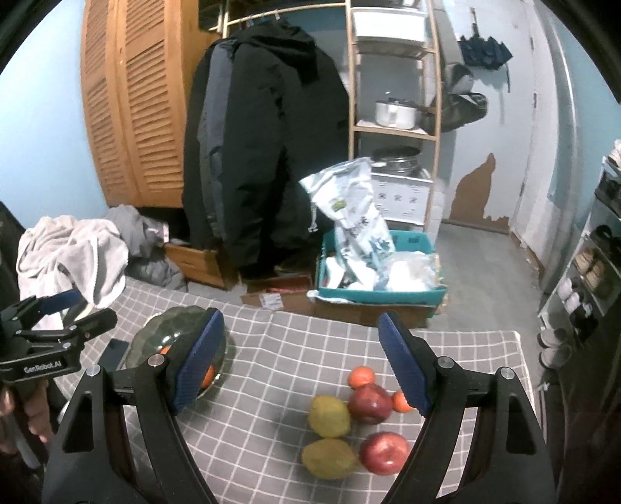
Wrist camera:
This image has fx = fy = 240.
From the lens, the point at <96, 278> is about 51.1 centimeters away.
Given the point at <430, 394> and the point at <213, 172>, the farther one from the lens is the point at <213, 172>.
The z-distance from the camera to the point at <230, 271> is 104.7 centimeters.
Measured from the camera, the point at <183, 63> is 51.4 centimeters away.
